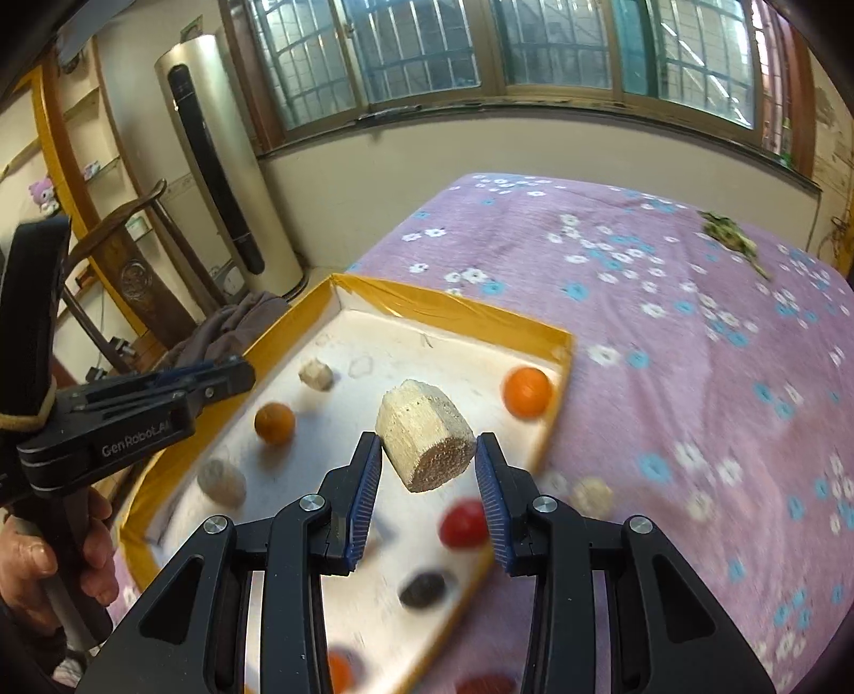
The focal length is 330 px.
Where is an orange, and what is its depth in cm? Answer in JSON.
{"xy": [526, 393], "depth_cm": 19.8}
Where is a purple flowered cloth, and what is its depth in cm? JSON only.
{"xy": [667, 331], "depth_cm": 23.8}
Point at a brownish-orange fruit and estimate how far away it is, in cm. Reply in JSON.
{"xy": [274, 423], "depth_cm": 21.4}
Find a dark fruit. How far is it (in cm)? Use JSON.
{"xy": [422, 590], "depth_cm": 13.5}
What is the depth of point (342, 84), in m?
1.223
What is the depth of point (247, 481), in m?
0.208
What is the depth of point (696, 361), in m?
0.204
